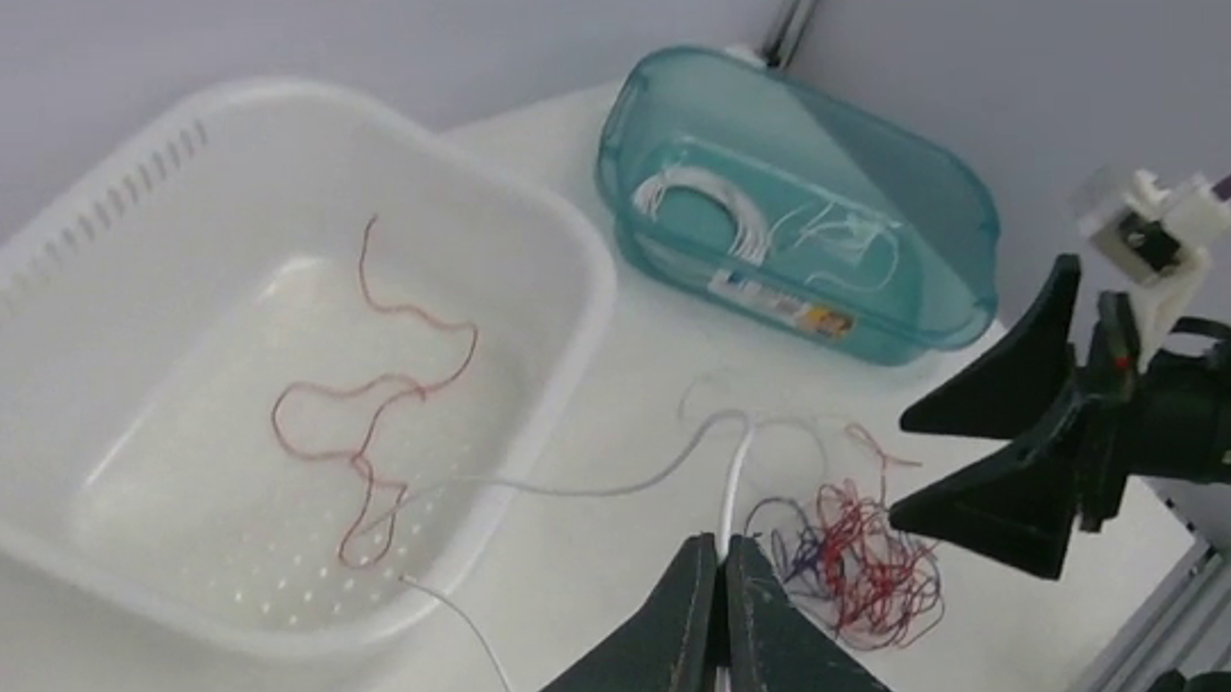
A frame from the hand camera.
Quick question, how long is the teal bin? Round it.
About 15 inches

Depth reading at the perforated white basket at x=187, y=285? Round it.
About 23 inches

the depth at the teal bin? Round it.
About 34 inches

